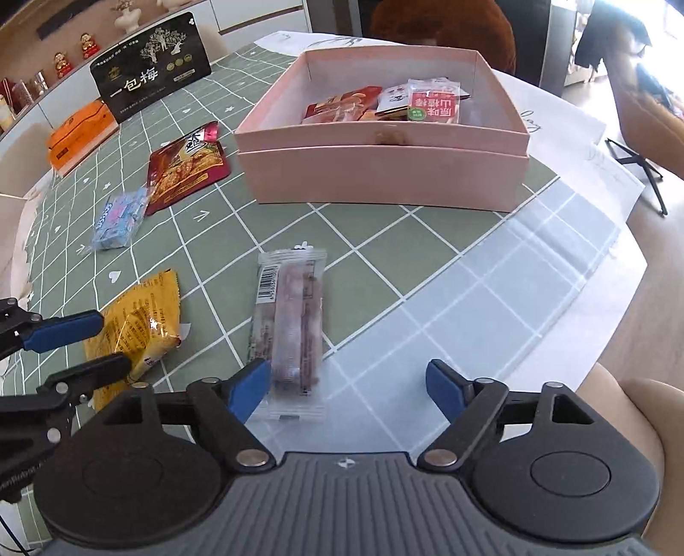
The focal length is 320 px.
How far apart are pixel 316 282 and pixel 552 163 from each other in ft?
0.793

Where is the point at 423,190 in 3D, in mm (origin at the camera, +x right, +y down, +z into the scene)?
(52, -67, 205)

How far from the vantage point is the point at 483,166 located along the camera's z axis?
0.178 metres

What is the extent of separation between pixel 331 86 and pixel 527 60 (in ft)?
5.891

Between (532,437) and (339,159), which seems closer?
(532,437)

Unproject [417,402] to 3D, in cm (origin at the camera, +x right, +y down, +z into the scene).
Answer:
(3.6, 5.7, 15.1)

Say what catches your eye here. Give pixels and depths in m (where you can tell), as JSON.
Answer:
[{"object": "pink box", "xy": [384, 180], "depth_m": 0.204}, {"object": "green-checked counter", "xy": [384, 274], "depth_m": 0.193}, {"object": "clear-wrapped bar", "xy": [290, 316]}]

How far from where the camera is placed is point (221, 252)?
0.722 ft

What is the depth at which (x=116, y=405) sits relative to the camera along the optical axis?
6.7cm

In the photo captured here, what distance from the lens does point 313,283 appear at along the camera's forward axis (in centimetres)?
19.4

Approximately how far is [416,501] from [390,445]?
10.5cm

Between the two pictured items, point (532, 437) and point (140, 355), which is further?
point (140, 355)

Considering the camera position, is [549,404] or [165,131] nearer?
[549,404]

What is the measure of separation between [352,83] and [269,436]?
1.153 ft

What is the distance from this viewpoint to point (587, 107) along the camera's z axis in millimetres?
1666

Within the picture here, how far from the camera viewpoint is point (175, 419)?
0.080 meters

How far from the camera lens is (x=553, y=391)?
77 millimetres

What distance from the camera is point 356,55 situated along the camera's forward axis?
0.919 feet
